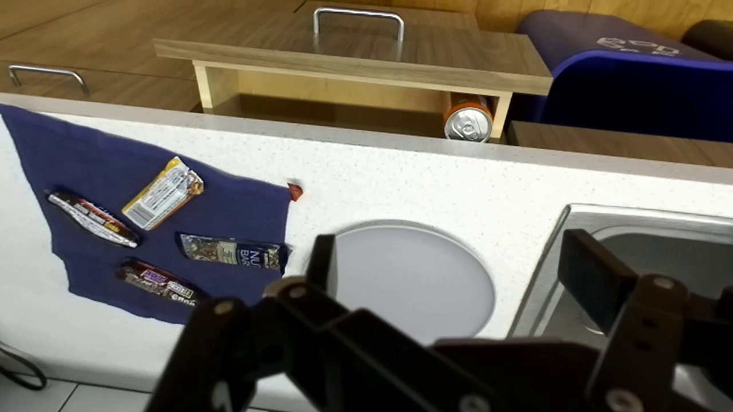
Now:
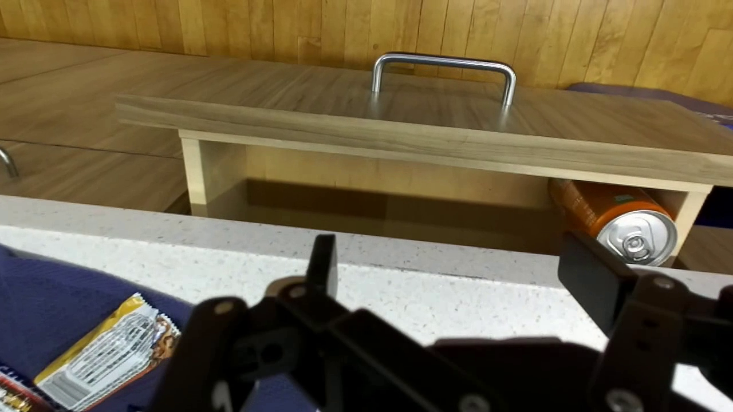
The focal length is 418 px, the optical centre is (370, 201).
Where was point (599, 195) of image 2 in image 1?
[454, 100]
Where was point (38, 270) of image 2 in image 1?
[120, 144]
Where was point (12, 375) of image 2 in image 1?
[106, 212]
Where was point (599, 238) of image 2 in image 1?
[447, 126]
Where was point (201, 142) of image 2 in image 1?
[207, 67]
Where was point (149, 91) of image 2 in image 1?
[173, 36]
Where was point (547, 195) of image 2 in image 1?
[439, 103]
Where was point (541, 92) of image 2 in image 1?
[435, 30]
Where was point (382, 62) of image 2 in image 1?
[318, 13]
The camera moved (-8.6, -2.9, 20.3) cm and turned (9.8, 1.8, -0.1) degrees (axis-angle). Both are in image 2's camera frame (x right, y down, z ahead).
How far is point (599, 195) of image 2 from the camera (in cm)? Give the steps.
Match in image 1: (454, 100)
Lens distortion: small
With the camera's turn undone = (454, 100) rotated by (-9.8, -1.8, 0.1) degrees = (439, 174)
Shift in x = 439 - 599 = -160 px
Pixels from centre = 439 - 370 = 69 px
Depth = (focal length × move right - pixels from centre × move ahead) / shift = (418 × (-8.6) - 69 × 20.3) / (-160) = (-3594.8 - 1400.7) / (-160) = -4995.5 / (-160) = 31.2 cm
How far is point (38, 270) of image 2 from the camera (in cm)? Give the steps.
Match in image 1: (120, 144)
Lens distortion: small
With the camera's turn undone = (120, 144) rotated by (-9.8, -1.8, 0.1) degrees = (104, 215)
Shift in x = 104 - 38 = 66 px
Pixels from centre = 104 - 370 = -266 px
Depth = (focal length × move right - pixels from centre × move ahead) / shift = (418 × (-8.6) - (-266) × 20.3) / 66 = (-3594.8 - (-5399.8)) / 66 = 1805 / 66 = 27.3 cm
